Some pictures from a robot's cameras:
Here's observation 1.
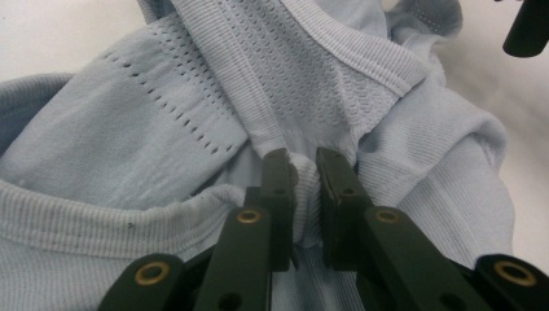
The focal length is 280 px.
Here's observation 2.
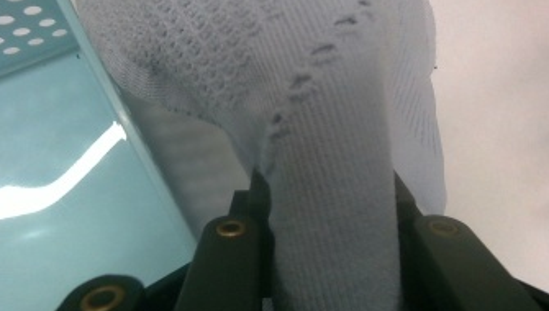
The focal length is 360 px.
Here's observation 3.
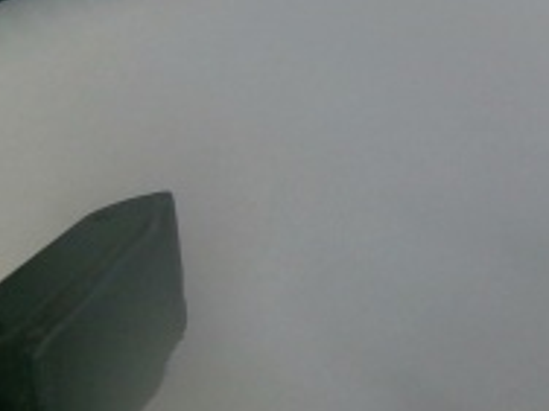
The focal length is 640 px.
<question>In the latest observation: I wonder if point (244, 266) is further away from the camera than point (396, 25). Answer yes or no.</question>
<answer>no</answer>
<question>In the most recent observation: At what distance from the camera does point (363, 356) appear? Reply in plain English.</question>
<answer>I'd estimate 181 mm.</answer>
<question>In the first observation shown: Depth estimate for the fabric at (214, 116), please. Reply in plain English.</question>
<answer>The camera is 136 mm from the fabric at (214, 116).</answer>
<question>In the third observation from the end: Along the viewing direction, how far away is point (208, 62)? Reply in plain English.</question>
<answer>Estimated at 127 mm.</answer>
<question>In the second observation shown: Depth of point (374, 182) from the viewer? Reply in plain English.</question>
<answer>Roughly 71 mm.</answer>
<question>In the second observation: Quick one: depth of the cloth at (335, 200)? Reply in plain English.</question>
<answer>That's 71 mm.</answer>
